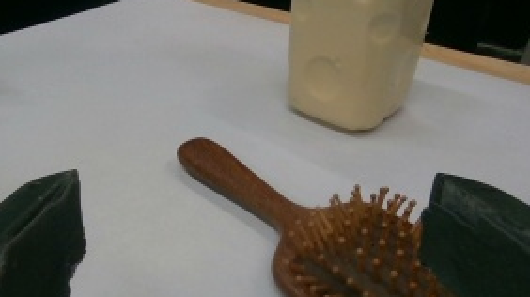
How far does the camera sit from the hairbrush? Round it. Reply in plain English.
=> The z-distance from the camera to the hairbrush is 18 cm.
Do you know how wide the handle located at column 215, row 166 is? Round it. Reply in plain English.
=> Measured across, the handle located at column 215, row 166 comes to 2 cm.
